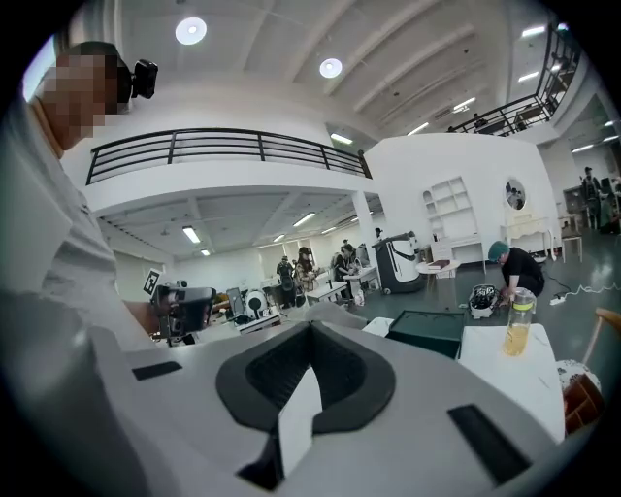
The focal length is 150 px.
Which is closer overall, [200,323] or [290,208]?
[200,323]

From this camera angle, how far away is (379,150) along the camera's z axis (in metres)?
3.31

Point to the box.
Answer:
[427, 330]

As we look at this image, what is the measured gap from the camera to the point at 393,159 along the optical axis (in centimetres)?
307.9

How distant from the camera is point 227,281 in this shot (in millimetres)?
5695

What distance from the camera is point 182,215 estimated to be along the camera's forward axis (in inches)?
92.53

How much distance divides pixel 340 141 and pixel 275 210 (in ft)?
12.62

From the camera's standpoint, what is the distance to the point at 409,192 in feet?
9.68

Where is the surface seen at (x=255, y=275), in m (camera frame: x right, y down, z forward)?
(-2.538, 1.166, 6.338)

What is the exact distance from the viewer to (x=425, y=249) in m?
2.52

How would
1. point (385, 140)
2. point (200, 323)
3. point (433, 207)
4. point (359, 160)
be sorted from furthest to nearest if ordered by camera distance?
1. point (359, 160)
2. point (385, 140)
3. point (433, 207)
4. point (200, 323)

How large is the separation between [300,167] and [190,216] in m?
2.42

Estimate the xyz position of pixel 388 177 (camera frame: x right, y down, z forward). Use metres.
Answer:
(1.968, -1.858, 3.314)

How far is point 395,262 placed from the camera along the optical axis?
95.36 inches

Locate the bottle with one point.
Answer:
(518,326)

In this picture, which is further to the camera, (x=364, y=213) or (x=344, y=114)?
(x=344, y=114)

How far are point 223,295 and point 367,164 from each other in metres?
7.13

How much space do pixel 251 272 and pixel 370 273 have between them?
5.12 m

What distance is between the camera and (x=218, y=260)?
560.8cm
